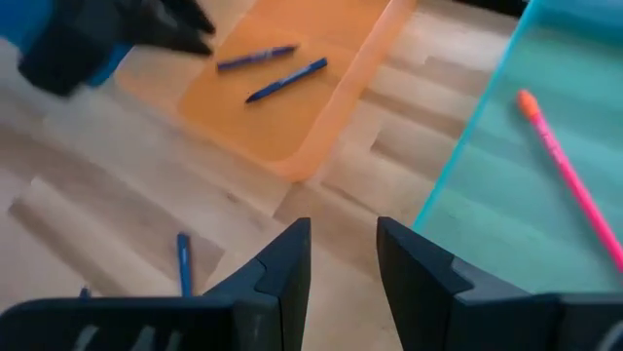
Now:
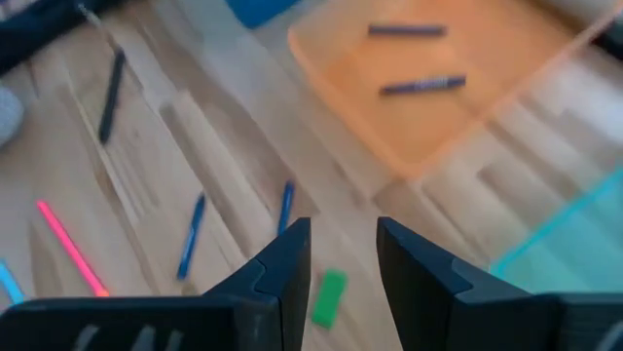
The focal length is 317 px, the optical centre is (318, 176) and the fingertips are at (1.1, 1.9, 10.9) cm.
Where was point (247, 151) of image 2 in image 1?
[125, 217]
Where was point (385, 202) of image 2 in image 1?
[289, 213]
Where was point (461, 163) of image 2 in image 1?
[352, 143]
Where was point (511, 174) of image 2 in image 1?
[403, 134]
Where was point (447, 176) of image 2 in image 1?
[343, 162]
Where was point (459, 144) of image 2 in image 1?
[344, 126]
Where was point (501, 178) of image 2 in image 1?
[396, 142]
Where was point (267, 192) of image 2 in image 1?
[158, 253]
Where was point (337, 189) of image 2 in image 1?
[236, 220]
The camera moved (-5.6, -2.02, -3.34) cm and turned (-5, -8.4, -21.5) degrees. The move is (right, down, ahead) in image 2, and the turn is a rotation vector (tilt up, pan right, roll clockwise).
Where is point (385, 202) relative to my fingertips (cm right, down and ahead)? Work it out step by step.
Same point in image 1: (289, 213)
Lens distortion: small
Without the rotation = (289, 213) rotated by (5, 8.4, 21.5) degrees = (328, 181)
Shift in x = 328 - 385 = -57 px
Pixels from centre = 328 - 318 = 10 px
Depth = (focal length × move right - pixels from centre × move ahead) / shift = (317 × (-5.6) - 10 × (-3.34)) / (-57) = (-1775.2 - (-33.4)) / (-57) = -1741.8 / (-57) = 30.6 cm
Right of the camera = (x - centre x) × depth / focal length = (385 - 318) × 30.6 / 317 = 6.5 cm
Down from the camera = (y - centre y) × depth / focal length = (202 - 176) × 30.6 / 317 = 2.5 cm
From the fingertips = (right, down, depth) - fingertips = (6.5, 2.5, 30.6) - (1.1, 1.9, 10.9) = (5.4, 0.6, 19.7) cm
Between the fingers? no
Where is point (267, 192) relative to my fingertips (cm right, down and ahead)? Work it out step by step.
Same point in image 1: (158, 253)
Lens distortion: small
Without the rotation = (158, 253) rotated by (5, 8.4, 21.5) degrees = (202, 170)
Shift in x = 202 - 267 = -65 px
Pixels from centre = 202 - 318 = -116 px
Depth = (focal length × move right - pixels from centre × move ahead) / shift = (317 × (-5.6) - (-116) × (-3.34)) / (-65) = (-1775.2 - 387.44) / (-65) = -2162.64 / (-65) = 33.3 cm
Right of the camera = (x - centre x) × depth / focal length = (267 - 318) × 33.3 / 317 = -5.4 cm
Down from the camera = (y - centre y) × depth / focal length = (192 - 176) × 33.3 / 317 = 1.7 cm
From the fingertips = (right, down, depth) - fingertips = (-5.4, 1.7, 33.3) - (1.1, 1.9, 10.9) = (-6.5, -0.2, 22.4) cm
Between the fingers? no
